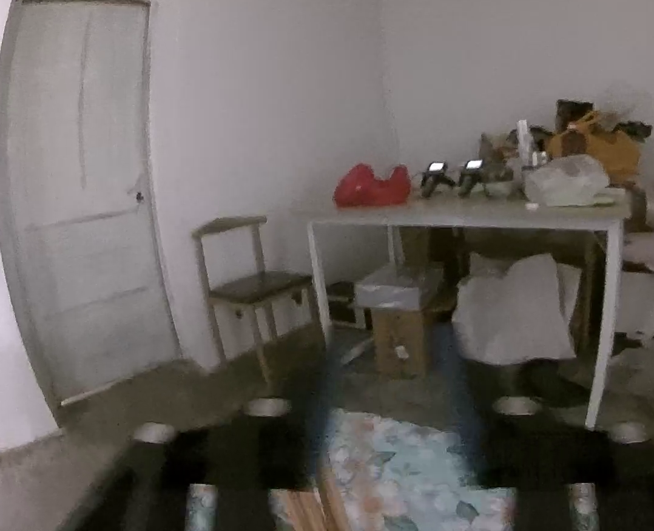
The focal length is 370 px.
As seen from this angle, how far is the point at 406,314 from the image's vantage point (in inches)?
55.71

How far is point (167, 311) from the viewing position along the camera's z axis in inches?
72.59

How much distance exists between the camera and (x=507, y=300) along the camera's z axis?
1.369 meters

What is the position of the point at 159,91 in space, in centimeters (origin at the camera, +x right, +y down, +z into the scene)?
(-86.5, -82.3, 157.4)

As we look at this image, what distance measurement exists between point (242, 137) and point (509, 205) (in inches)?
56.17

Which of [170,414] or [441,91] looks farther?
[441,91]

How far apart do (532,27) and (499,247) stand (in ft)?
4.401

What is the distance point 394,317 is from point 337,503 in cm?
131.9

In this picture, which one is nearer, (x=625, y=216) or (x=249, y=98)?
(x=625, y=216)

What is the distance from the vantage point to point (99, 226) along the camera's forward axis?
5.145ft

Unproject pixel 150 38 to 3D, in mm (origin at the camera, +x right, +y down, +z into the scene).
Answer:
(-946, -1094, 1477)

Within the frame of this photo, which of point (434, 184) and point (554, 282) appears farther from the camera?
point (434, 184)

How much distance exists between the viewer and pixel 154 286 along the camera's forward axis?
70.52 inches

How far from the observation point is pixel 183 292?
1763 mm

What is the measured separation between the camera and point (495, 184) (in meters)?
1.132

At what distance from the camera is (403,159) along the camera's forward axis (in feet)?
8.051

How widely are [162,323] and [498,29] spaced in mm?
2542

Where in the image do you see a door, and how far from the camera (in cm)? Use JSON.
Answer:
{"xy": [87, 186], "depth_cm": 149.6}
